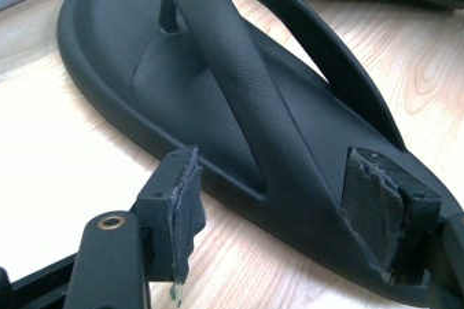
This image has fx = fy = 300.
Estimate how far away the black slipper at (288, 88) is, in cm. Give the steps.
Real span ≈ 11.2 cm
Edge pixels: (214, 197), (329, 30)
Apparent span = √((329 − 214)² + (197 − 30)²) = 203 px
Depth = focal length × real span / apparent span = 300 × 11.2 / 203 = 16.6 cm
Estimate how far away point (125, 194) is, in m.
0.153
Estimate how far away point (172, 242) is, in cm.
7.2
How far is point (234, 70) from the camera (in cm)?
13.6
